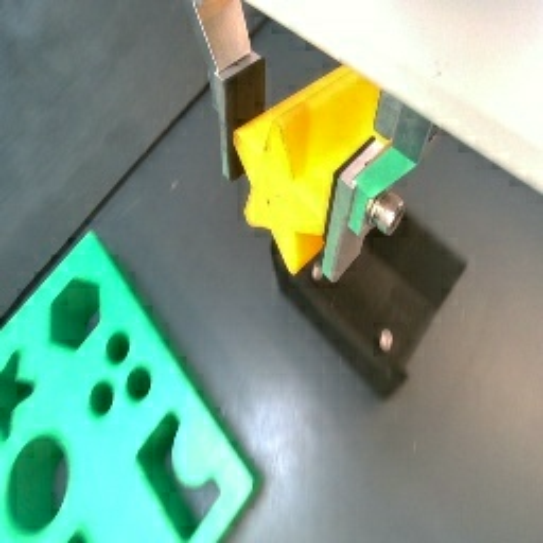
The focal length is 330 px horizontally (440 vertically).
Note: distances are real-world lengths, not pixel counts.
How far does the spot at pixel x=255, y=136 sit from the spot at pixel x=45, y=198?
31.7 cm
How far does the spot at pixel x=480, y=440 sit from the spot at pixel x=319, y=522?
13.7 cm
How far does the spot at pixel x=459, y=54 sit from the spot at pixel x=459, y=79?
0.3 cm
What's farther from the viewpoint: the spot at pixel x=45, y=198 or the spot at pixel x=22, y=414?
the spot at pixel x=45, y=198
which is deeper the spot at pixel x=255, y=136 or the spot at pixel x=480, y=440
the spot at pixel x=480, y=440
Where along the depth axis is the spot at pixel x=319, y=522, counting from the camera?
26.0 cm
